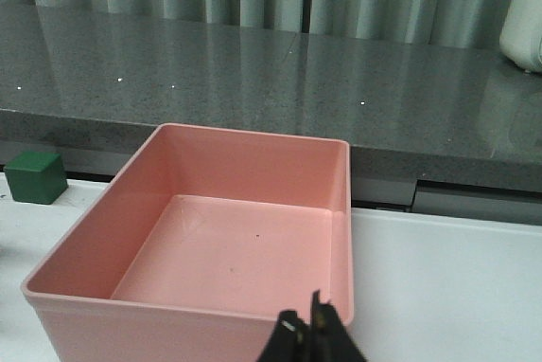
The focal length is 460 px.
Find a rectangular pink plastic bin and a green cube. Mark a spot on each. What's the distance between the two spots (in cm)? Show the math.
Rectangular pink plastic bin: at (215, 234), depth ≈ 56.4 cm
Green cube: at (36, 177), depth ≈ 57.7 cm
Difference in the image plane ≈ 23.2 cm
Depth difference = 57.7 - 56.4 = 1.3 cm
Straight-line distance = sqrt(difference in the image plane^2 + depth difference^2) = sqrt(23.2^2 + 1.3^2) = 23.2 cm
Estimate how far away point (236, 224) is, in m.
0.585
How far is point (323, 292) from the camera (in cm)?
49.4
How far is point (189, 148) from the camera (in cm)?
59.4
